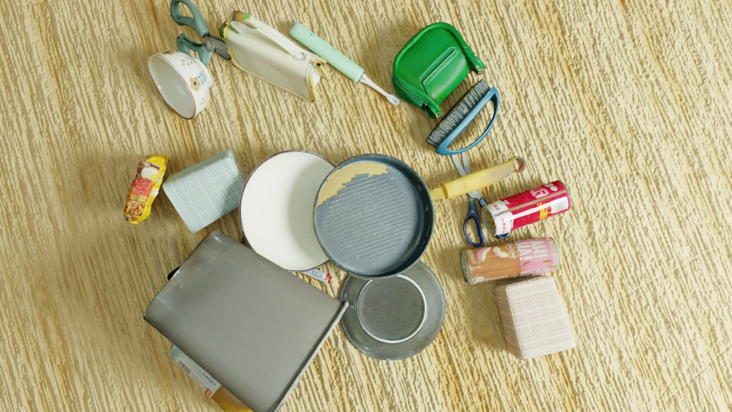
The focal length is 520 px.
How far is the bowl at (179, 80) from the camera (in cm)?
85.8
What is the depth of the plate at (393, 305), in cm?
85.9
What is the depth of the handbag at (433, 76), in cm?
85.4
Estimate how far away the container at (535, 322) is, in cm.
82.2
